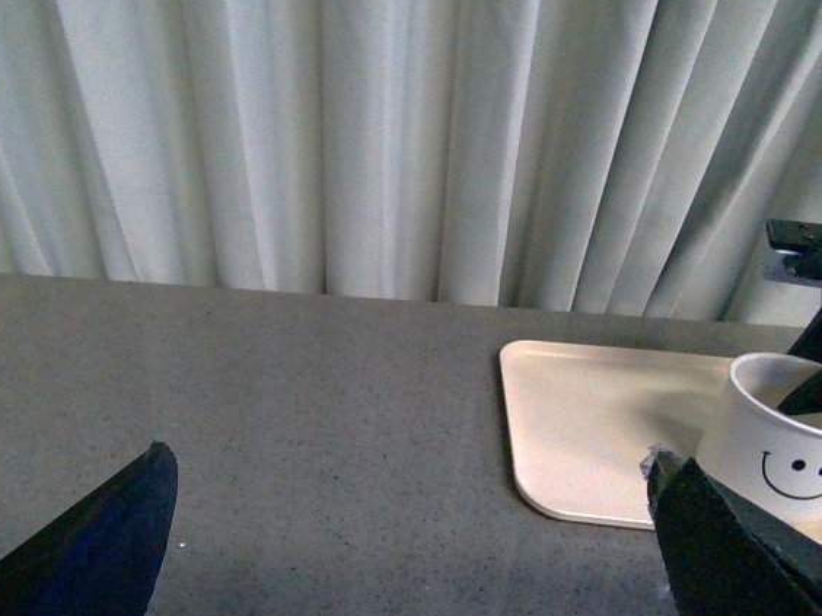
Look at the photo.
How far ahead of the fingertips, along the approach axis, is the mug @ 758,450? Report lengths in cm. Number only.
=> 19.6
hmm, the mug @ 758,450... left of my hand or right?
=> right
